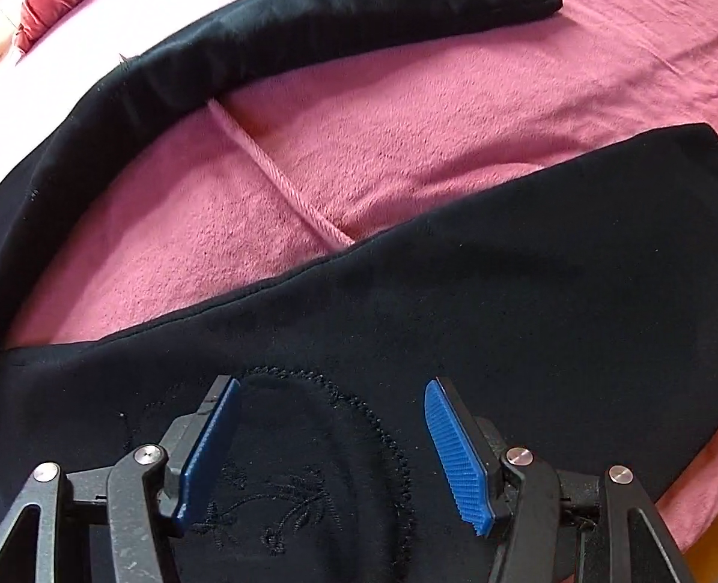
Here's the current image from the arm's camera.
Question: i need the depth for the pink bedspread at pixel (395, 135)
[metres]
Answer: 0.191 metres or so.

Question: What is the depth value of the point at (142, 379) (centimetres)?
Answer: The depth is 16.0 centimetres.

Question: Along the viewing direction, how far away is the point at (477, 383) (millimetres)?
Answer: About 143 millimetres from the camera.

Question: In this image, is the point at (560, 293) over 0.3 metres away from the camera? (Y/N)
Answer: N

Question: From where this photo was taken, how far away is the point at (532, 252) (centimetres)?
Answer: Looks like 15.3 centimetres.

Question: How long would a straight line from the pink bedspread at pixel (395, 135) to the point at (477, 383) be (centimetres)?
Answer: About 13.5 centimetres, straight-line.

